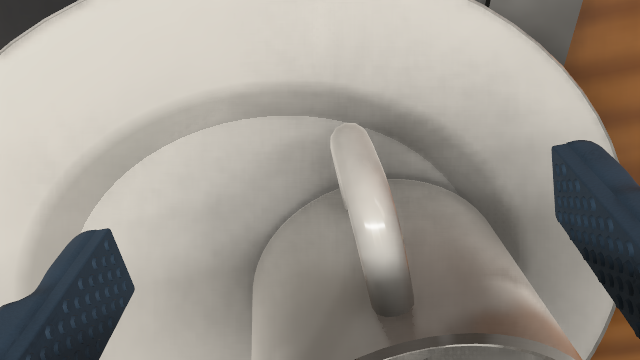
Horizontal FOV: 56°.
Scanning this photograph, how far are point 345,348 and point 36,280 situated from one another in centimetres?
12.2

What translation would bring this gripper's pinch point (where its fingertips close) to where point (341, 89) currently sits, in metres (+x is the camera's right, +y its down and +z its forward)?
(0.004, -0.038, 0.029)

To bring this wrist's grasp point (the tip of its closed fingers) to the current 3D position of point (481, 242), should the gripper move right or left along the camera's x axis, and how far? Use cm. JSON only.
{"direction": "right", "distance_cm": 4.7}

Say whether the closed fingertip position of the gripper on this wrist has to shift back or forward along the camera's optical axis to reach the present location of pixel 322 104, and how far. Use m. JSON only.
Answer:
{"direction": "forward", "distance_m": 0.036}

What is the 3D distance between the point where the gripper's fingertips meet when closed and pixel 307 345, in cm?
3.2

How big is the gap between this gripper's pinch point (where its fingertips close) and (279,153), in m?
0.06

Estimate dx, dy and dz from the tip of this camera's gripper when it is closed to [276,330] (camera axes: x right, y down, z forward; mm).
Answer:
(-15, 32, 19)

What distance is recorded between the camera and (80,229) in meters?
0.21

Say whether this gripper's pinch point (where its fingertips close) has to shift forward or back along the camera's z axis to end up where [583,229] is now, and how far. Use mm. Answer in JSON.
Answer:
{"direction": "back", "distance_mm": 24}

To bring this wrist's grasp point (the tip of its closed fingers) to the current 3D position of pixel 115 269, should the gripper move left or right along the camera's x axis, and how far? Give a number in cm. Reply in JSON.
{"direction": "left", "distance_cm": 5.5}

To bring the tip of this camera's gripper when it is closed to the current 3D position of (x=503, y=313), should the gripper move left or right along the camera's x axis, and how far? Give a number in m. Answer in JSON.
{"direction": "right", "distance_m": 0.043}

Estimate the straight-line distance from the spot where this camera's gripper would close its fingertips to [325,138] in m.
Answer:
0.05

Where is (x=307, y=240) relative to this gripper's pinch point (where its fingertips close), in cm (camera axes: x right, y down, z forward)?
(-0.6, 0.9, 3.8)

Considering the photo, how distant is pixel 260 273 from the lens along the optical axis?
20.8 cm

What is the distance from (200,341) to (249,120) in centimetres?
9.9

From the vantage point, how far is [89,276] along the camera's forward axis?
5.51 inches

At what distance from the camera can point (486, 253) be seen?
0.580ft

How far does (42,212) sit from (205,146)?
2.19 inches

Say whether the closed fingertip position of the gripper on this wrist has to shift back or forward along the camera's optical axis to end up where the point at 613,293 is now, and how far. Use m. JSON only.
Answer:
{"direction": "back", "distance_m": 0.035}

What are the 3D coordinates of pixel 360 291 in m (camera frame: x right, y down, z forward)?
(0.011, 0.029, 0.158)
